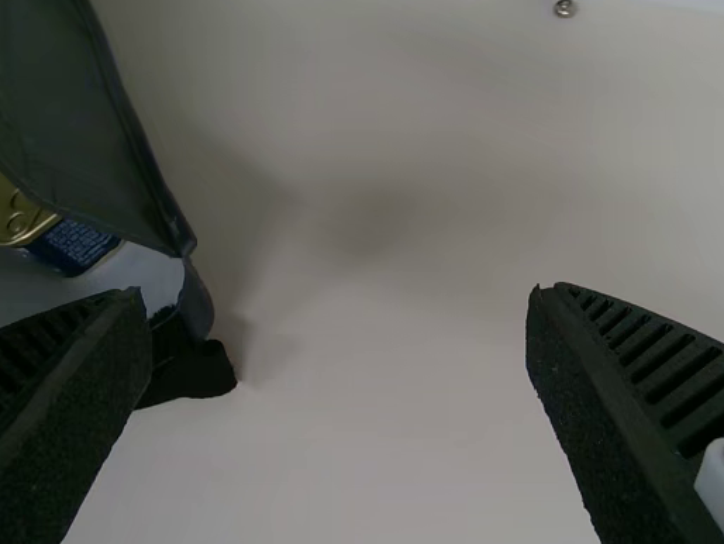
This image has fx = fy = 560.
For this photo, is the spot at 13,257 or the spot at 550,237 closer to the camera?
the spot at 550,237
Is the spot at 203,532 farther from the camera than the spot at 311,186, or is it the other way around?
the spot at 311,186
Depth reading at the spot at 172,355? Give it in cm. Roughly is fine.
27 centimetres
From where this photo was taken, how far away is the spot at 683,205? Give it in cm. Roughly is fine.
28 centimetres
